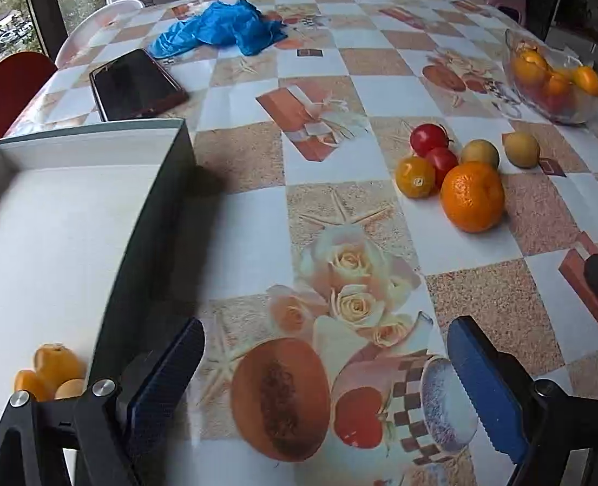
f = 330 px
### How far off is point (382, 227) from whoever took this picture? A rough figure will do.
~0.17 m

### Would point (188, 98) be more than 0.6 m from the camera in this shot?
No

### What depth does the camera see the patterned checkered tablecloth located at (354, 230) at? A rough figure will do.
~0.17 m

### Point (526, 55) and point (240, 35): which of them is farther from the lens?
Point (240, 35)

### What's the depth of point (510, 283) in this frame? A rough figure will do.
~0.15 m

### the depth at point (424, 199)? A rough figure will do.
~0.18 m

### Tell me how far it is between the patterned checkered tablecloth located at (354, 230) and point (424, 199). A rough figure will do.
~0.05 m

